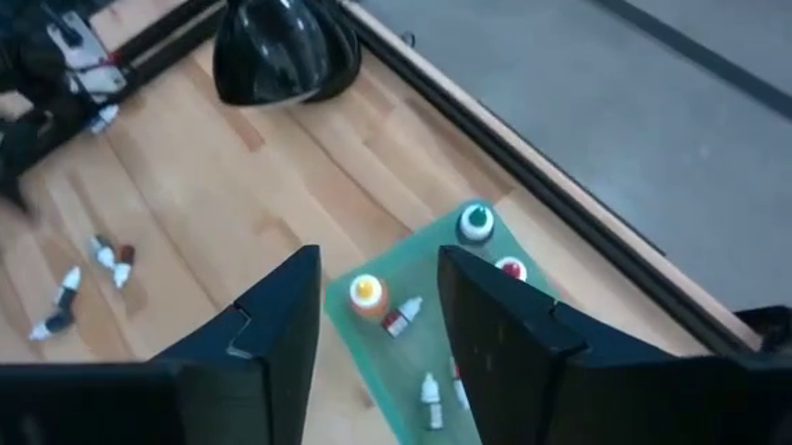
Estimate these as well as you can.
The left/right gap between the gripper fingers and the green tray seen at (x=396, y=361) measures 4.1 centimeters to the right.
To aim directly at the green tray seen at (x=396, y=361), the end effector must shift, in its own camera frame, down.
The forward distance from the fingertips along the tool axis to the green tray seen at (x=396, y=361) is 27.0 centimeters.
